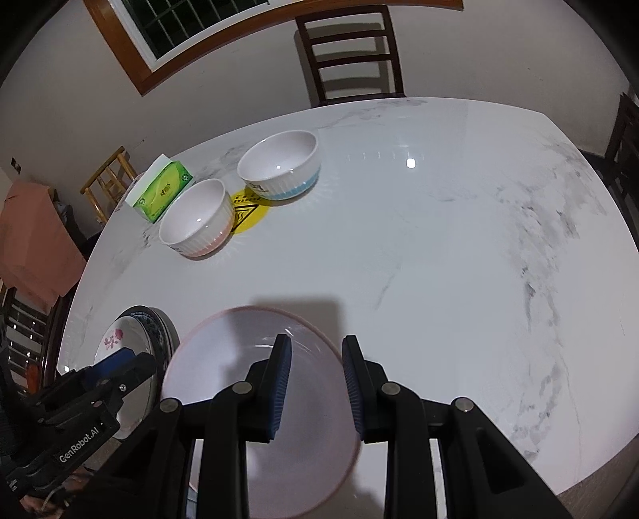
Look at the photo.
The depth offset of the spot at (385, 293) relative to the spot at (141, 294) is -4.1 inches.
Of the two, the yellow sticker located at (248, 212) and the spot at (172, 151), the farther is the spot at (172, 151).
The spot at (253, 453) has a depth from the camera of 6.9 inches.
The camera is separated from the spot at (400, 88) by 27.9 inches.
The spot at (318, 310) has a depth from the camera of 9.4 inches.
